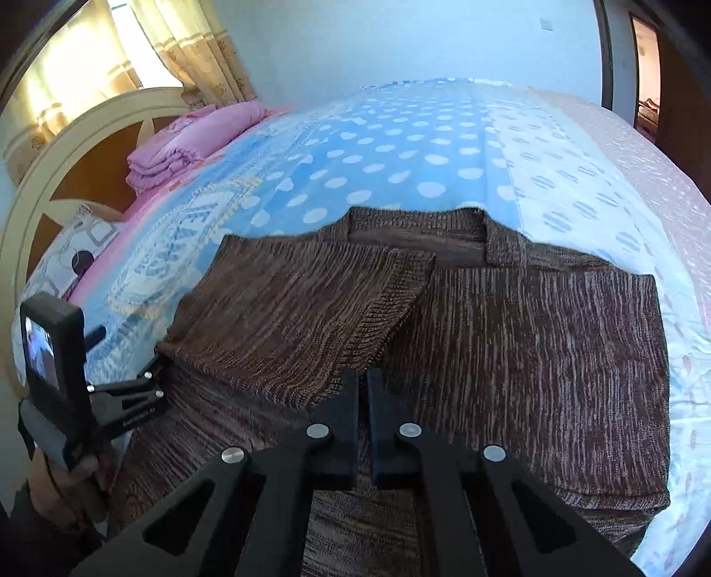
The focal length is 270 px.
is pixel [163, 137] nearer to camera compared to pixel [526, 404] Nope
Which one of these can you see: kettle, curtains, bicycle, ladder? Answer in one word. Curtains
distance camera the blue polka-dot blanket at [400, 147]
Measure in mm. 370 mm
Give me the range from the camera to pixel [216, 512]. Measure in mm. 41 mm
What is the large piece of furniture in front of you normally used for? Sleeping and resting
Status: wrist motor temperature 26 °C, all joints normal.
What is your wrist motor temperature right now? My wrist motor temperature is 26 °C.
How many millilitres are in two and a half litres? There are 2,500 millilitres in two and a half litres.
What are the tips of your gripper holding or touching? The tips are at the folded edge of a dark brown knitted garment.
